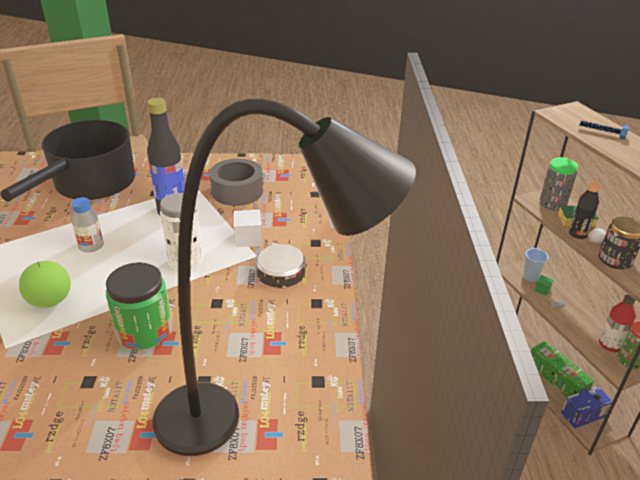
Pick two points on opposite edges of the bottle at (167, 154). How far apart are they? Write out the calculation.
Real size ≈ 5.9 cm
Edge pixels: (148, 158), (180, 153)
Size in the image = √((180 − 148)² + (158 − 153)²) = 32 px
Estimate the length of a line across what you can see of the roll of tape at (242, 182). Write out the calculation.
Real size ≈ 10.3 cm
Edge pixels: (210, 182), (262, 182)
Size in the image = 262 − 210 = 52 px
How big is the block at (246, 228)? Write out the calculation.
Real size ≈ 6.4 cm
Edge pixels: (246, 211), (248, 246)
Size in the image = √((248 − 246)² + (246 − 211)²) = 35 px
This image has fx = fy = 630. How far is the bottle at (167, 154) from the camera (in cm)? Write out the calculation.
Depth = focal length × real size / size in the image = 630 × 5.9 / 32 = 116.2 cm
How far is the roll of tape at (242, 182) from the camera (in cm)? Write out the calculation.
Depth = focal length × real size / size in the image = 630 × 10.3 / 52 = 124.8 cm
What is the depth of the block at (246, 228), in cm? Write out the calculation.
Depth = focal length × real size / size in the image = 630 × 6.4 / 35 = 115.2 cm
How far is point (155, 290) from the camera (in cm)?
90.2
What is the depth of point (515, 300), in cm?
242.5
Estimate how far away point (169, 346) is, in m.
0.956
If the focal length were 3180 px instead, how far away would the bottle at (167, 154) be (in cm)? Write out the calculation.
Depth = focal length × real size / size in the image = 3180 × 5.9 / 32 = 586.3 cm
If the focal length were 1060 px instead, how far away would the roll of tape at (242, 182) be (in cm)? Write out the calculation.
Depth = focal length × real size / size in the image = 1060 × 10.3 / 52 = 210.0 cm
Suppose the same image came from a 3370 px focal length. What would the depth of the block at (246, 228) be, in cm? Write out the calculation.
Depth = focal length × real size / size in the image = 3370 × 6.4 / 35 = 616.2 cm
